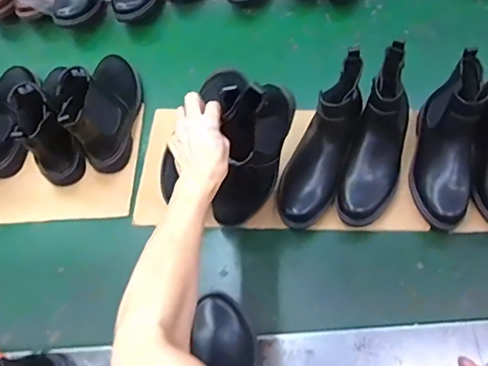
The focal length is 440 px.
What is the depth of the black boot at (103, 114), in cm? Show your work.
Opposite edges: (109, 54), (109, 173)
True size ≈ 22.7 cm
Size in pixels = 173 - 54 = 119 px
Depth = focal length * true size / size in pixels = 440 * 22.7 / 119 = 83.9 cm
